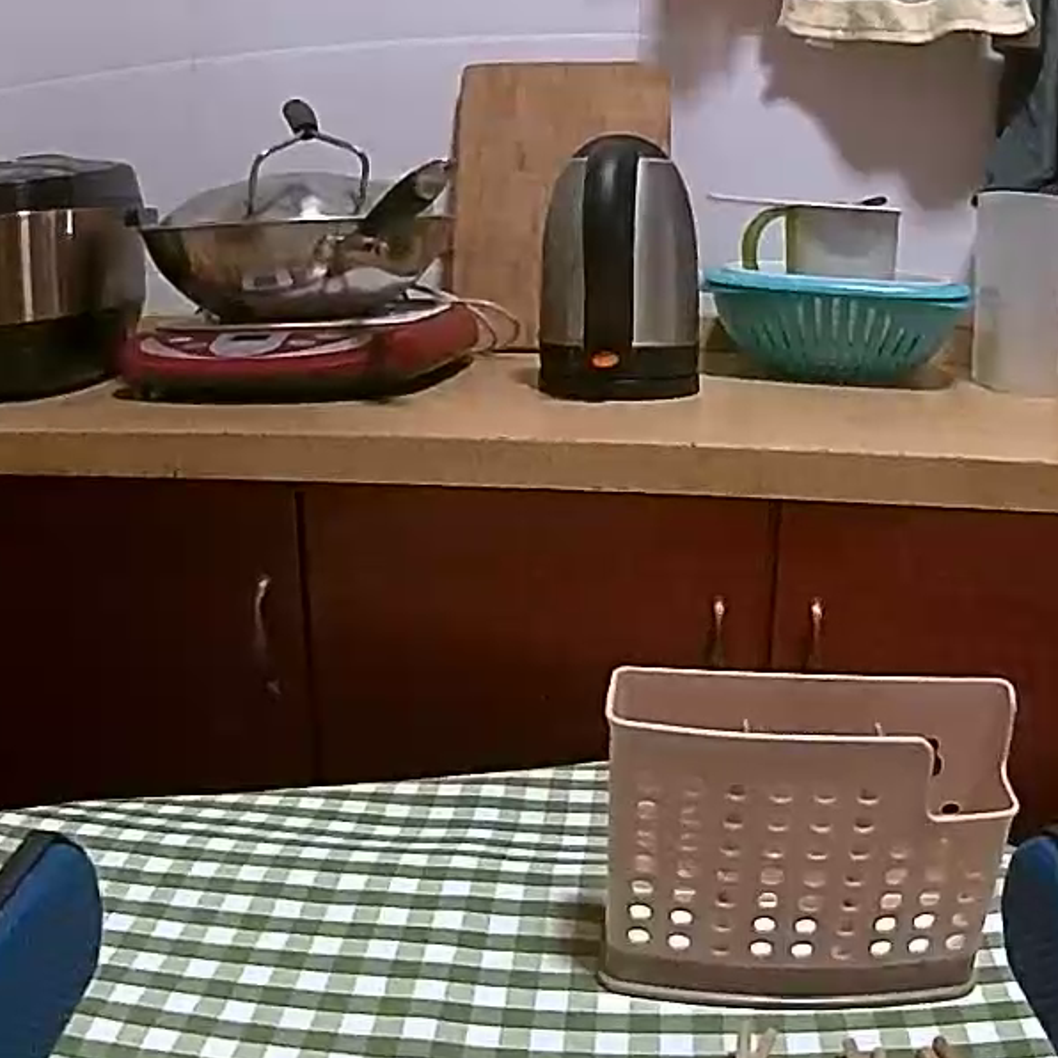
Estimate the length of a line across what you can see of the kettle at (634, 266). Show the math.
True size: about 13.8 cm
Edge pixels: (542, 266), (696, 266)
Size in the image = 696 - 542 = 154 px
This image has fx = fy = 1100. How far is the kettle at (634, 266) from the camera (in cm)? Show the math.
Depth = focal length * true size / size in the image = 1100 * 13.8 / 154 = 98.6 cm
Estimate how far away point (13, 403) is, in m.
0.958
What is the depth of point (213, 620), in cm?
88.5
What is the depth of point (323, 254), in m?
0.967
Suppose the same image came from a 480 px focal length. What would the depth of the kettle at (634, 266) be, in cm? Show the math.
Depth = focal length * true size / size in the image = 480 * 13.8 / 154 = 43.0 cm
